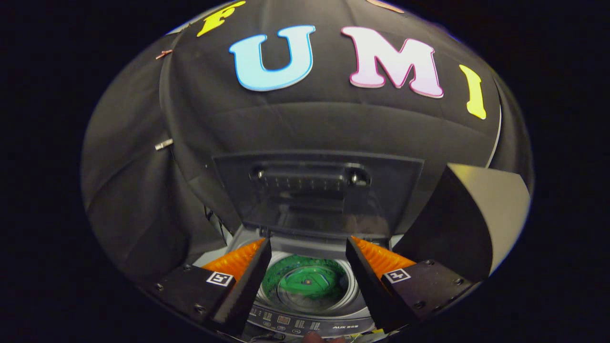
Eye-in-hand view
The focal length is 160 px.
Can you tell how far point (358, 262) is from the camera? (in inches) 4.1 inches
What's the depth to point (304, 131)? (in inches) 20.4 inches
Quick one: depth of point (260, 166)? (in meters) 0.238 meters
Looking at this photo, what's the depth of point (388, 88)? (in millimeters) 372 millimeters
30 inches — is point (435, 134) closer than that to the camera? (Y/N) Y
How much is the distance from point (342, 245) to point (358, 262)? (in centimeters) 20.2 centimeters
